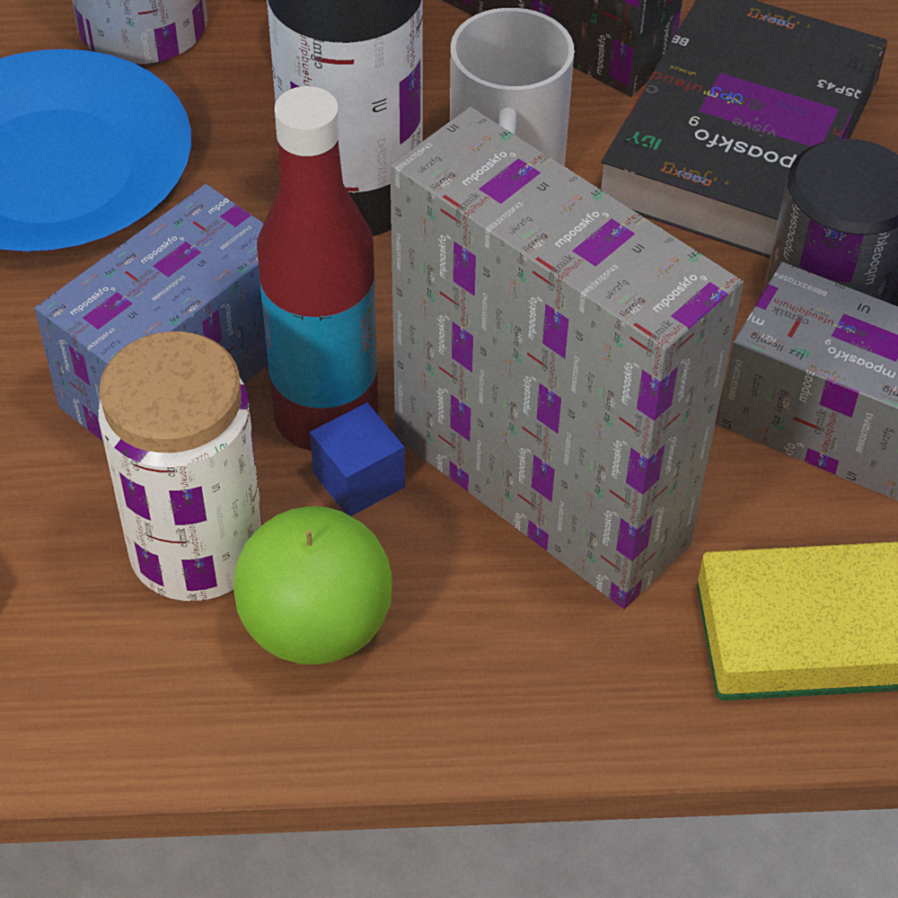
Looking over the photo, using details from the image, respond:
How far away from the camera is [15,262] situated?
1146 millimetres

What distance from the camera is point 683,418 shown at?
89.9 centimetres

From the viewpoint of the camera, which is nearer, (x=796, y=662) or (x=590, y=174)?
(x=796, y=662)

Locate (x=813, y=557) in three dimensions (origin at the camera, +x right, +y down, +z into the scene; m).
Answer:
(0.190, 0.056, 0.984)

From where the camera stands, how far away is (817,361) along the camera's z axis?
1009mm

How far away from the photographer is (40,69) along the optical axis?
122.8 cm

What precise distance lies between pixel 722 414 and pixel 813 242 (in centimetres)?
10.8

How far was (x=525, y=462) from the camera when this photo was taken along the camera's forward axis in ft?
3.21

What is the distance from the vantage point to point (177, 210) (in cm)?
105.4

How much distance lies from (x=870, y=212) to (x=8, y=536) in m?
0.50

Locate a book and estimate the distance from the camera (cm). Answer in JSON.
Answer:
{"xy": [737, 117], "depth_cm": 118.2}

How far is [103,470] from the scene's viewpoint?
3.450 feet

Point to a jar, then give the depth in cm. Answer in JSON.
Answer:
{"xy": [180, 462], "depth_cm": 90.0}

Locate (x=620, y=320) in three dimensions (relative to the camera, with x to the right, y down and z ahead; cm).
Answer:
(7.7, -5.7, 84.1)

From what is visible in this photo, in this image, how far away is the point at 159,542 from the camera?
953 millimetres

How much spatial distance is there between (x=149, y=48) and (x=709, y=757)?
60.6cm

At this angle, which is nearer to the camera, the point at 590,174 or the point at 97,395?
the point at 97,395

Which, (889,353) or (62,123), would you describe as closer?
(889,353)

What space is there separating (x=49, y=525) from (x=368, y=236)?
241 millimetres
